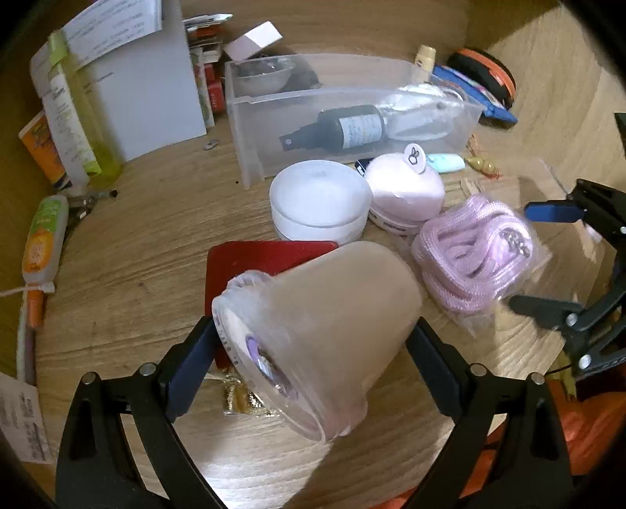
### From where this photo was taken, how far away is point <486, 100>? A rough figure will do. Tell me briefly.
In this image, the depth of point <486, 100> is roughly 26 cm.

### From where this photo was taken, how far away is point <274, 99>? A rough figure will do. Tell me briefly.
In this image, the depth of point <274, 99> is roughly 13 cm.

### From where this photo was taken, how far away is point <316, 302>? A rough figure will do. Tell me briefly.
In this image, the depth of point <316, 302> is roughly 7 cm.

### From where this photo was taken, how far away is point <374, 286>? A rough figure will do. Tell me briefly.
In this image, the depth of point <374, 286> is roughly 8 cm.

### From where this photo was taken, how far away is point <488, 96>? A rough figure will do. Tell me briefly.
In this image, the depth of point <488, 96> is roughly 26 cm.

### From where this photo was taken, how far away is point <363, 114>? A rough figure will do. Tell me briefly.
In this image, the depth of point <363, 114> is roughly 16 cm.

